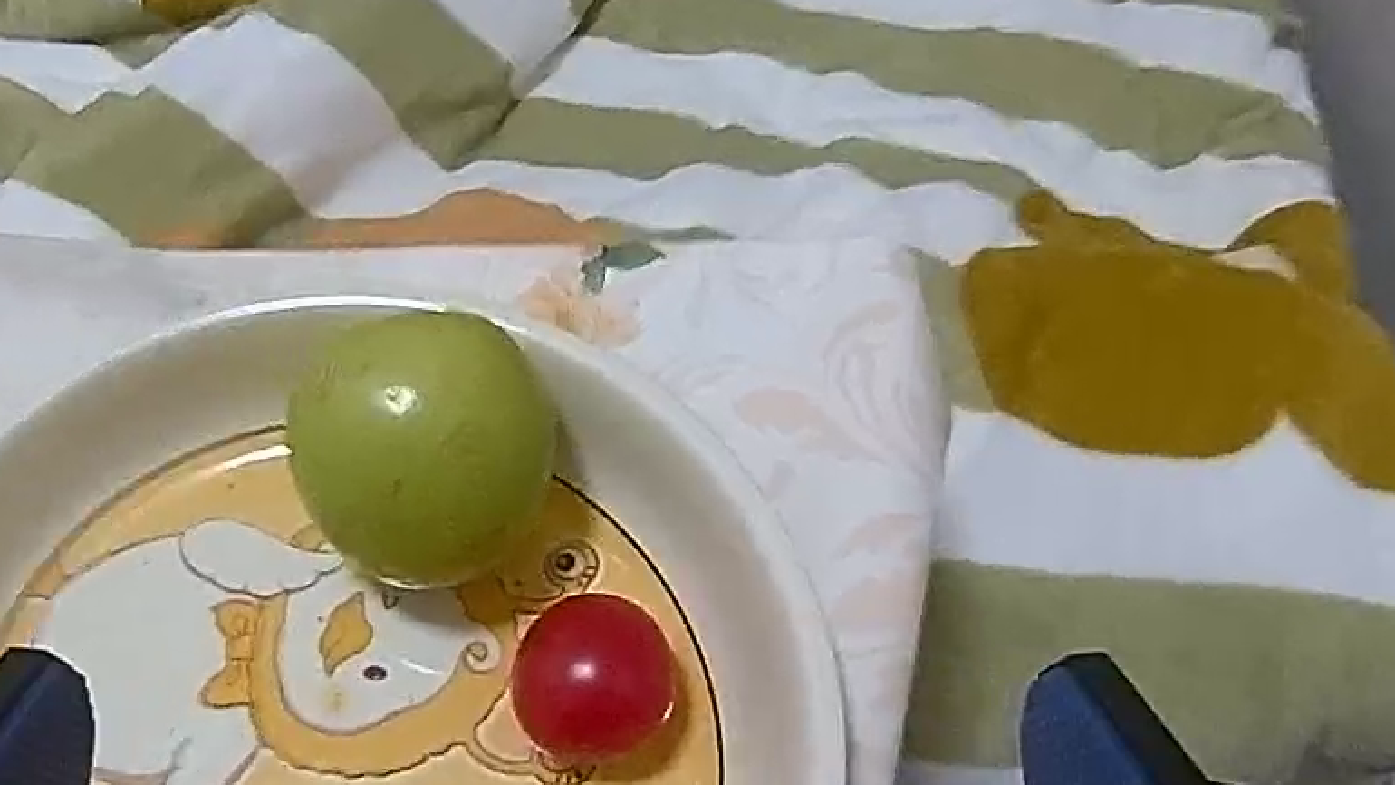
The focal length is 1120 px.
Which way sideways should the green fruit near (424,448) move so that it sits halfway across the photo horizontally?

Right

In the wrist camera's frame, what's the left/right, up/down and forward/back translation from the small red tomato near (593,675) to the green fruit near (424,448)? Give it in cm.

Left 3.1 cm, up 4.1 cm, forward 0.9 cm

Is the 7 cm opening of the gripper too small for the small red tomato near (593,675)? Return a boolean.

False

